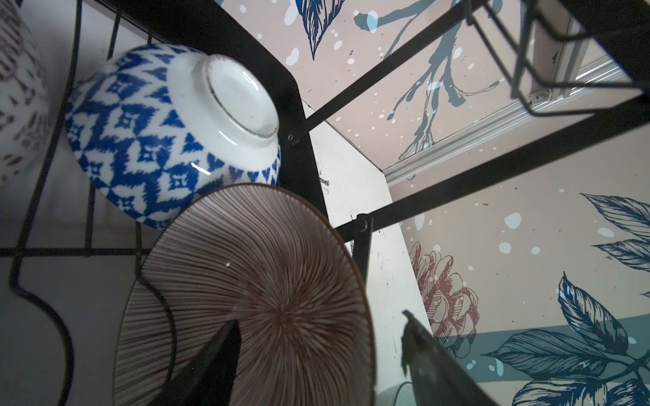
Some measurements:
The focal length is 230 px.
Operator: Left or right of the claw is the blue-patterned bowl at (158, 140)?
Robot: left
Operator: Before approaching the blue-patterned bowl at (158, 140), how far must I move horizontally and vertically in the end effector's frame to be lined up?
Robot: left 70 mm, then up 64 mm
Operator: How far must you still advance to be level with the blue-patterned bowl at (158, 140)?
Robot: 38 mm
